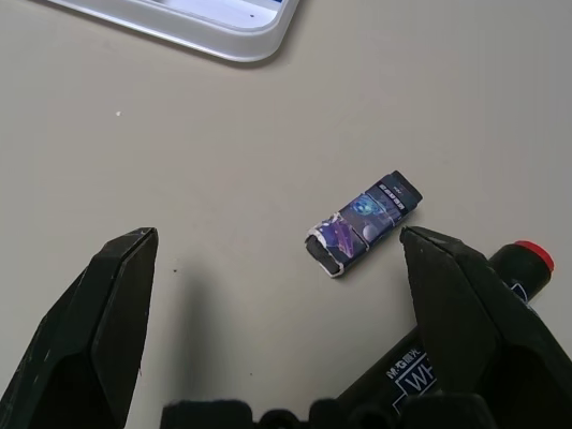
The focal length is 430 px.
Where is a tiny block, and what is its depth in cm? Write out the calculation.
Pixel: (362, 222)
Edge pixels: (316, 260), (407, 180)
Size in the image = sqrt((407 - 316)**2 + (260 - 180)**2) = 121 px
True size ~ 4.5 cm
Depth = focal length * true size / size in the image = 430 * 4.5 / 121 = 16.0 cm
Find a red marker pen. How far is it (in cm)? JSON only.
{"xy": [517, 266], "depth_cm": 14.4}
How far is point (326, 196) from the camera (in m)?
0.163
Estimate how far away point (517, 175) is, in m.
0.170
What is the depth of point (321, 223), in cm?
14.8
